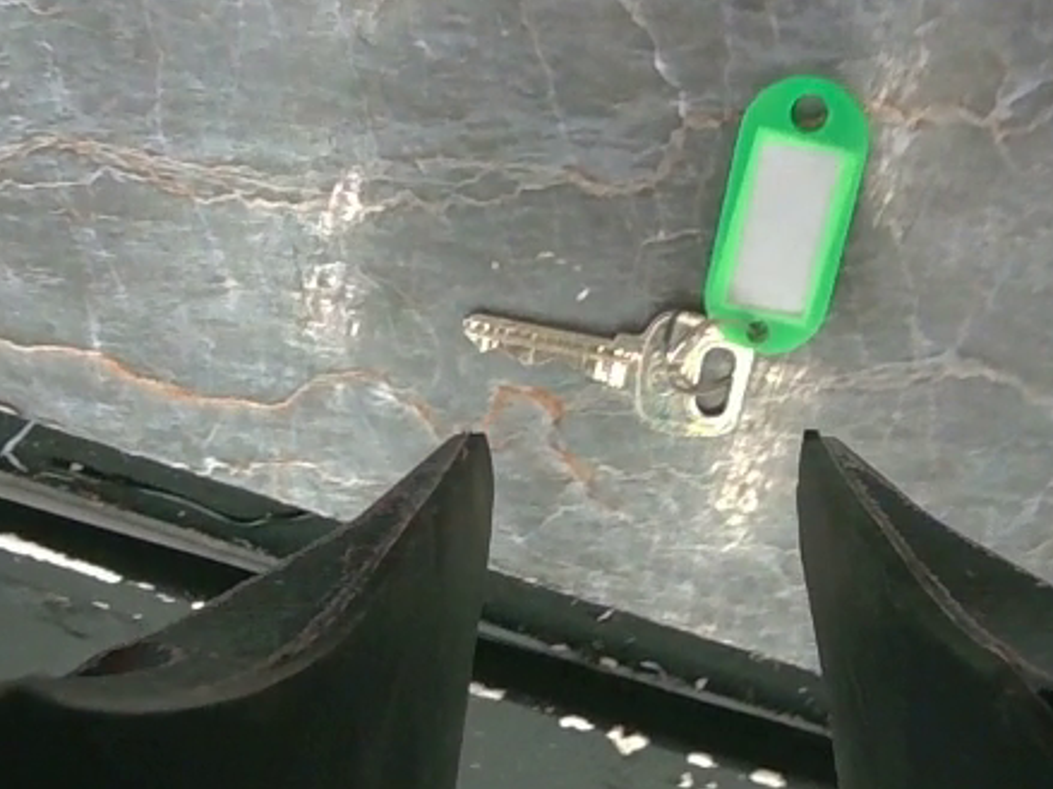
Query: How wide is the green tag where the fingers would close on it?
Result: Approximately 2.1 centimetres
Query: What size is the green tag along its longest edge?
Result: Approximately 4.8 centimetres
